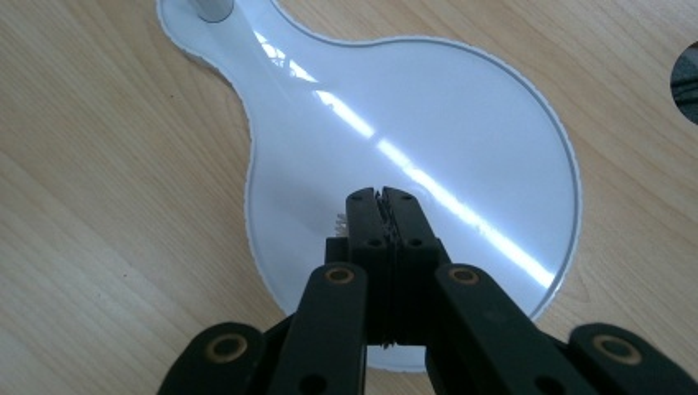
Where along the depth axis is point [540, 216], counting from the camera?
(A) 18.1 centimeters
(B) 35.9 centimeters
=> (A)
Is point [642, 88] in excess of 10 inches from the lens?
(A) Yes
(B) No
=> (B)
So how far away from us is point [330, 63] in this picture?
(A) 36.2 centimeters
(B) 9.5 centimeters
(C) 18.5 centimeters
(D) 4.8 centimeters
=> (C)
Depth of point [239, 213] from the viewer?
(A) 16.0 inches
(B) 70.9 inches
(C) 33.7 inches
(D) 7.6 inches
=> (D)
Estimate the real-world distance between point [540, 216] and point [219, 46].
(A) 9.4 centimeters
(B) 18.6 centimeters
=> (B)
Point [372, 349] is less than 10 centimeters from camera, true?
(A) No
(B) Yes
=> (A)
